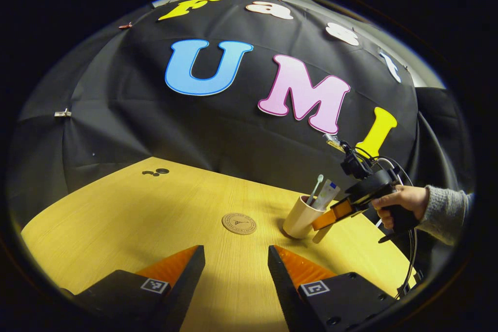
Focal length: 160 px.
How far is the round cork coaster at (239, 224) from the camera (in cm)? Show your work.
Actual size ≈ 9.0 cm
Edges: (221, 219), (256, 228)
Size in pixels = √((256 − 221)² + (228 − 219)²) = 36 px
Depth = focal length × actual size / size in pixels = 160 × 9.0 / 36 = 40.0 cm
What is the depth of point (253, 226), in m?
0.378
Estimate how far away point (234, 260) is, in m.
0.254
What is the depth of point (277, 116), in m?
0.539
